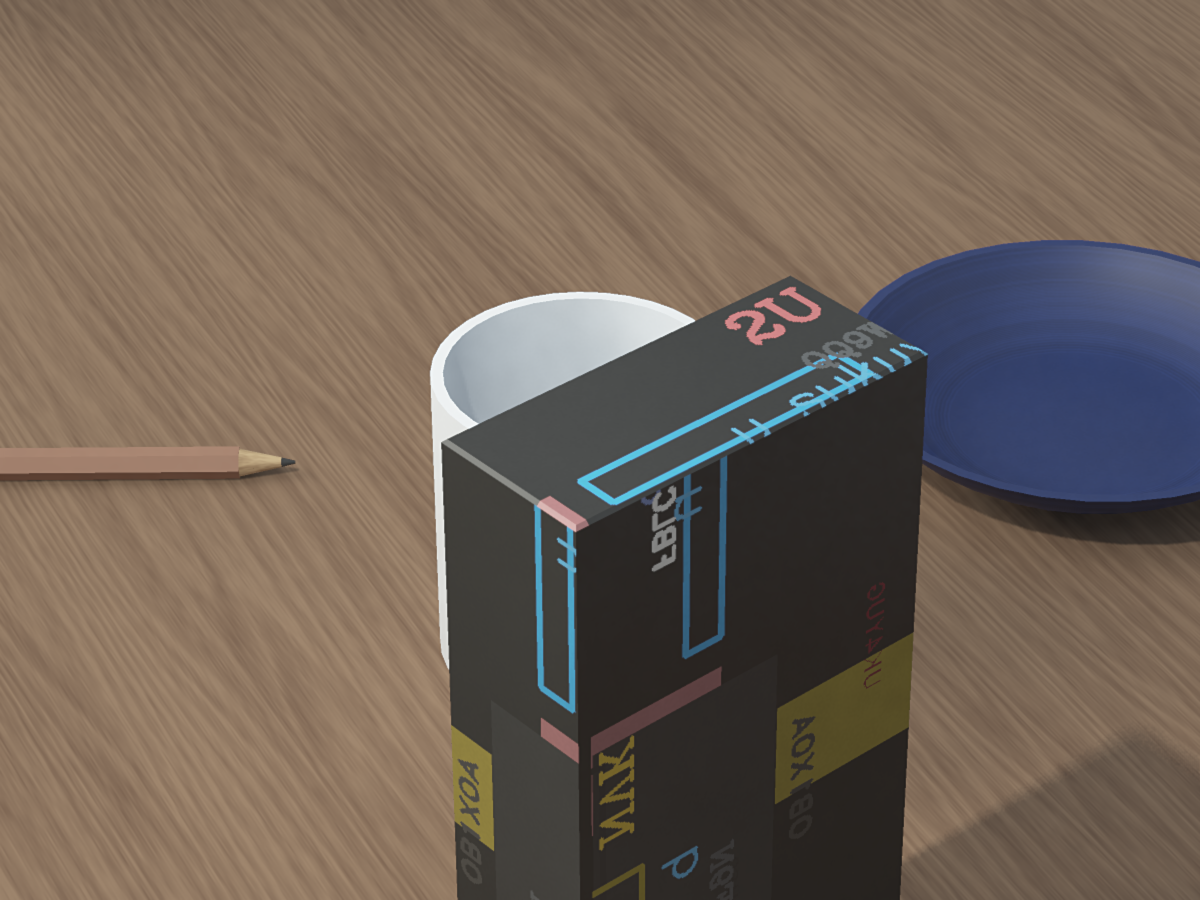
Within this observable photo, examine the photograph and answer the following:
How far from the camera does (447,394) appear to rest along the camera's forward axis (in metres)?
0.899

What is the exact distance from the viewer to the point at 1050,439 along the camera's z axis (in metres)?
1.018

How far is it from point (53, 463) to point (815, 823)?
0.307 m

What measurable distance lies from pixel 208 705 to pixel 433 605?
68mm

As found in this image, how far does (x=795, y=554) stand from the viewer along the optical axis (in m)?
0.733

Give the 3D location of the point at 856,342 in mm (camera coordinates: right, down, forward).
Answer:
(50, -21, 736)

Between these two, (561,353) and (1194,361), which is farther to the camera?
(1194,361)

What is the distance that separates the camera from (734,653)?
73.4 centimetres

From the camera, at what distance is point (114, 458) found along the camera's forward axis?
1006 mm

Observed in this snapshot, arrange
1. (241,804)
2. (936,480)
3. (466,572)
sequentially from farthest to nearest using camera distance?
1. (936,480)
2. (241,804)
3. (466,572)

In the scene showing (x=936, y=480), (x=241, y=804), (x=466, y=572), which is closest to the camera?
(x=466, y=572)

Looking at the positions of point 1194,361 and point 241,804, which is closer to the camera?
point 241,804

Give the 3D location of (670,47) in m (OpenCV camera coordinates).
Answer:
(0.023, -0.130, 1.214)

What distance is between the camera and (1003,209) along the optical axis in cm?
112.8

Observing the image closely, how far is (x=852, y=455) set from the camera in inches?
28.81

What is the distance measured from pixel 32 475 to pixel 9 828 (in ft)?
0.473

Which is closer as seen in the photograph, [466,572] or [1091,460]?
[466,572]

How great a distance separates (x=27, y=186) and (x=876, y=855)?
448 millimetres

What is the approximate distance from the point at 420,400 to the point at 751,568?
0.329 metres

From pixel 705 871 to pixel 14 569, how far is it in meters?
0.285

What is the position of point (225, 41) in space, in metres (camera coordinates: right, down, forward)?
(-0.122, -0.133, 1.220)

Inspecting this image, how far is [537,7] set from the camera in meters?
1.238

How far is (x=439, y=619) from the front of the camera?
948 mm
